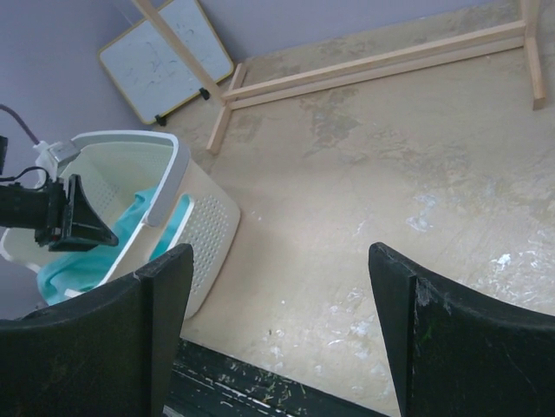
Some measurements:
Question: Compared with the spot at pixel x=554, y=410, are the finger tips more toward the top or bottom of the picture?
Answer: The finger tips are closer to the top edge than the spot at pixel x=554, y=410.

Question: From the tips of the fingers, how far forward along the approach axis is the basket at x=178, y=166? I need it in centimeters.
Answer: About 26.9 centimeters along the axis.

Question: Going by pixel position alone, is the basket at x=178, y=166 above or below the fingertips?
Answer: In the image, the basket at x=178, y=166 is above the fingertips.

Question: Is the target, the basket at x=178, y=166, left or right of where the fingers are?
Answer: Left for the basket at x=178, y=166.

